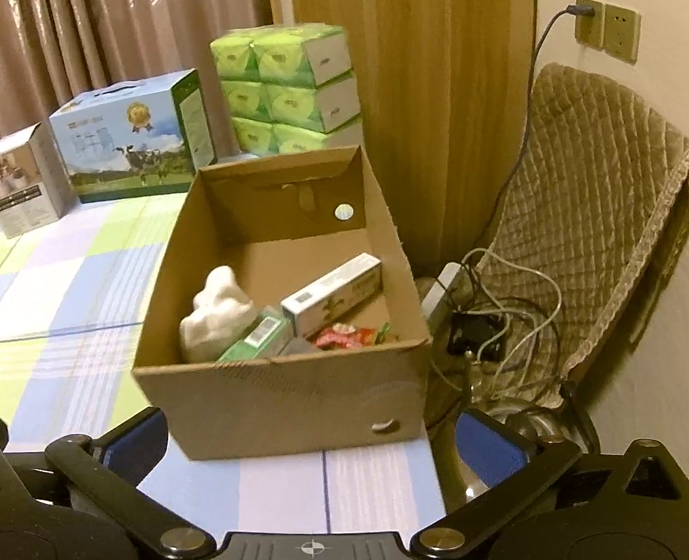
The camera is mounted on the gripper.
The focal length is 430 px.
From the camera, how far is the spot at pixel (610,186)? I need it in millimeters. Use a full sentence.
Seen from the camera, the spot at pixel (610,186) lies at a depth of 617 mm.
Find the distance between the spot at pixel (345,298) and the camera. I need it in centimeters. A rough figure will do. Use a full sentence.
The depth of the spot at pixel (345,298) is 49 cm.
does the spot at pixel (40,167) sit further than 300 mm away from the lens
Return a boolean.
true
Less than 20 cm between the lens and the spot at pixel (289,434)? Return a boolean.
false
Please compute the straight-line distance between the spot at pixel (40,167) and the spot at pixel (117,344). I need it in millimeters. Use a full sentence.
A straight line from the spot at pixel (40,167) to the spot at pixel (117,344) would be 461 mm long.
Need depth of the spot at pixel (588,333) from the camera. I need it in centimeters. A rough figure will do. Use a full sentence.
The z-distance from the camera to the spot at pixel (588,333) is 68 cm.
